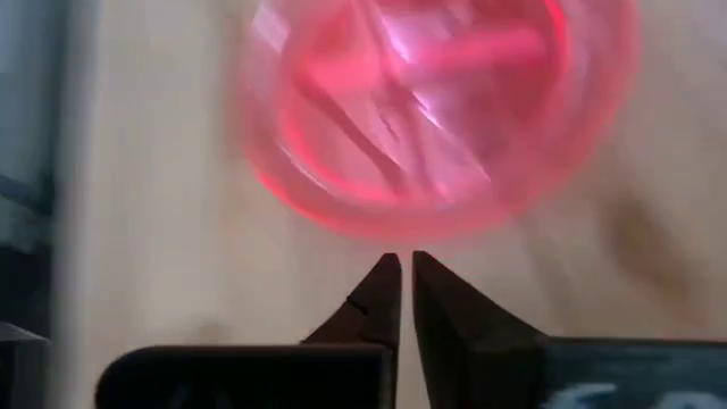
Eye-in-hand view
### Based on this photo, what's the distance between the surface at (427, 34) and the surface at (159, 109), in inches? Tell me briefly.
About 6 inches apart.

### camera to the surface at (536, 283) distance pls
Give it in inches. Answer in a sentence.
It's roughly 5 inches from the lens.

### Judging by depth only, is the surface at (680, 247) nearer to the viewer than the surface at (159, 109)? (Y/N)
Y.

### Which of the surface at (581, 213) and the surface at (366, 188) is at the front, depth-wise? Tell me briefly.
Should be the surface at (581, 213).

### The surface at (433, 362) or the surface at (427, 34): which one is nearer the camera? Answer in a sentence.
The surface at (433, 362) is closest.

